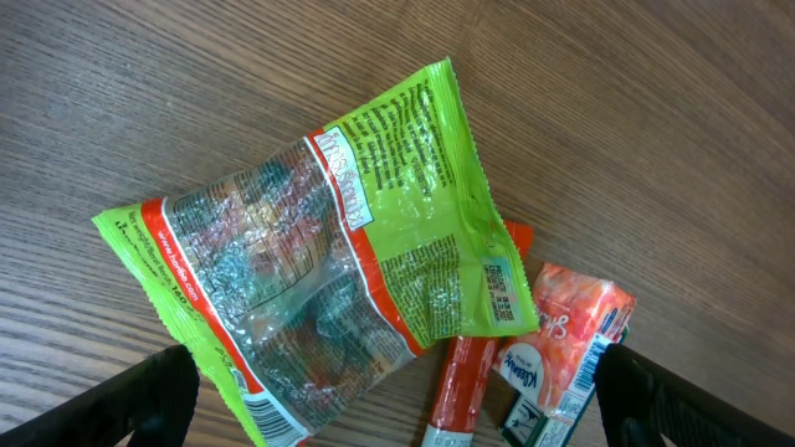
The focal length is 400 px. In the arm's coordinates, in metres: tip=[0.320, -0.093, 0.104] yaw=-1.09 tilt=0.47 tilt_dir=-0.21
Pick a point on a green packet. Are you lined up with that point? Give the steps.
Green packet: at (336, 258)
Spot straight below the gripper: (331, 277)
Offset right in the picture ~ 0.002 m
Offset up in the picture ~ 0.009 m
Picture right, in the arm's axes = (cos(yaw), sin(yaw)) = (cos(-1.09), sin(-1.09)) = (0.462, -0.887)
Picture up, in the arm's axes = (-sin(yaw), cos(yaw)) = (0.887, 0.462)
Move = offset right * picture right + offset up * picture up = 0.002 * (0.462, -0.887) + 0.009 * (0.887, 0.462) = (0.009, 0.002) m
New position = tip + move = (0.320, -0.093) + (0.009, 0.002) = (0.329, -0.091) m
Length of the move = sqrt(0.009**2 + 0.002**2) = 0.009 m
Lined up (within 0.02 m)? 0.009 < 0.02, so yes
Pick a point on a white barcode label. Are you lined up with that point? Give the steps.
White barcode label: at (580, 385)
Spot straight below the gripper: (331, 277)
Offset right in the picture ~ 0.118 m
Offset up in the picture ~ -0.055 m
Picture right, in the arm's axes = (cos(yaw), sin(yaw)) = (cos(-1.09), sin(-1.09)) = (0.462, -0.887)
Picture up, in the arm's axes = (-sin(yaw), cos(yaw)) = (0.887, 0.462)
Move = offset right * picture right + offset up * picture up = 0.118 * (0.462, -0.887) + (-0.055) * (0.887, 0.462) = (0.006, -0.130) m
New position = tip + move = (0.320, -0.093) + (0.006, -0.130) = (0.326, -0.223) m
Length of the move = sqrt(0.006**2 + (-0.130)**2) = 0.130 m
Lined up (within 0.02 m)? 0.130 >= 0.02, so no
